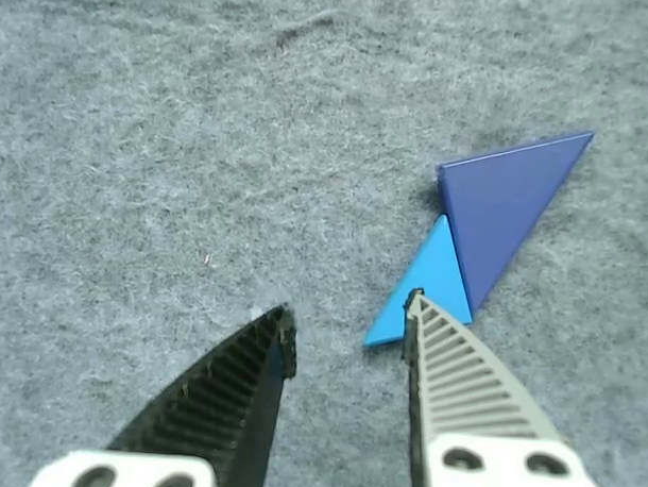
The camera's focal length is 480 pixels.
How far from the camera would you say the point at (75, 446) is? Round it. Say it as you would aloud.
seventeen centimetres

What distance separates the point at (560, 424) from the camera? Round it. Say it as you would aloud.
fifteen centimetres

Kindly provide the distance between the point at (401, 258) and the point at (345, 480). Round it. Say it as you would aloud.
eight centimetres

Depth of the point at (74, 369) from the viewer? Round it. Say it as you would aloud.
seventeen centimetres

